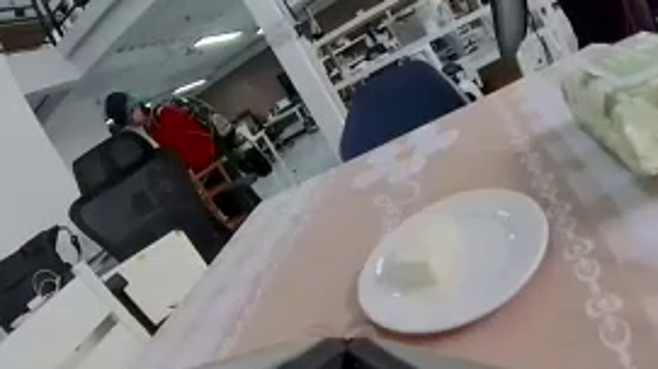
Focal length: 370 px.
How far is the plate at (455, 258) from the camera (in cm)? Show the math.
Real span ≈ 14.6 cm
Opposite edges: (363, 307), (546, 216)
Apparent span = √((546 - 363)² + (307 - 216)²) = 204 px
Distance = focal length · real span / apparent span = 370 · 14.6 / 204 = 26.5 cm
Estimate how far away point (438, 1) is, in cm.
287.1
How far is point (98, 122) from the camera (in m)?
3.964
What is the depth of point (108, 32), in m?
3.241
